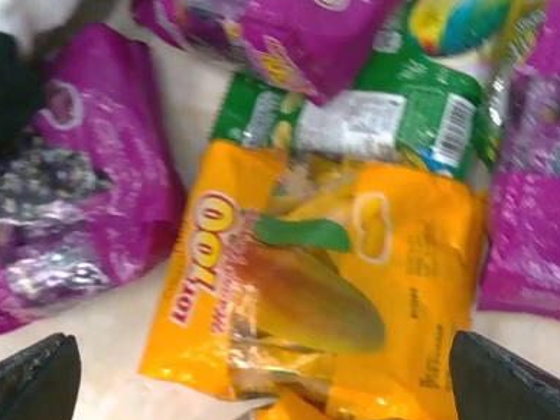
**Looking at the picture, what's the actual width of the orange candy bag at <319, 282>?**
To fit around the orange candy bag at <319, 282>, the fingers should spread 15.5 centimeters.

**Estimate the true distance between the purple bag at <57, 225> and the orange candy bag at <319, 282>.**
The 3D distance between the purple bag at <57, 225> and the orange candy bag at <319, 282> comes to 15.4 centimeters.

